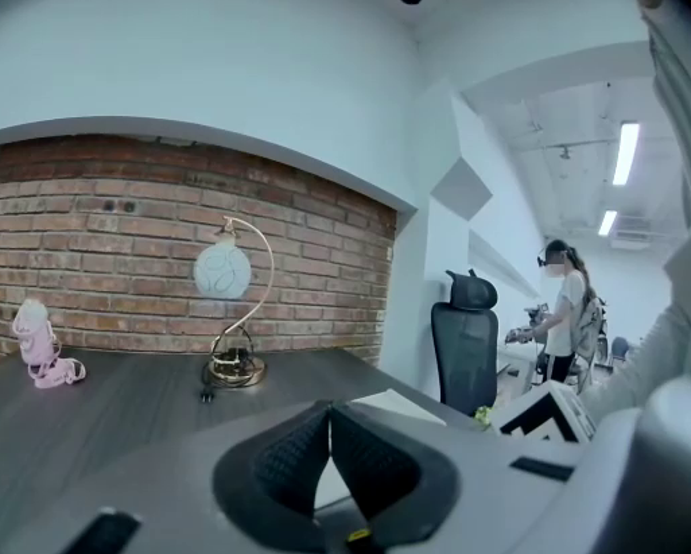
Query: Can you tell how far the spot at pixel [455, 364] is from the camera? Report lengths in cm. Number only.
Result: 72.0
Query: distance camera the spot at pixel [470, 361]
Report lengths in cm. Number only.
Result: 76.4
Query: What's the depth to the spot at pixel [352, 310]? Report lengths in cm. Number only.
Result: 87.7
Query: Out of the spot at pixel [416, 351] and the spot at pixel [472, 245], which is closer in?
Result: spot at pixel [416, 351]
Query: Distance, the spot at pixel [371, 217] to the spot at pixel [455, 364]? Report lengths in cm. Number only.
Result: 73.1
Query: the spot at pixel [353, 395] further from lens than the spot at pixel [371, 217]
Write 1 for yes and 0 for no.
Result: 0
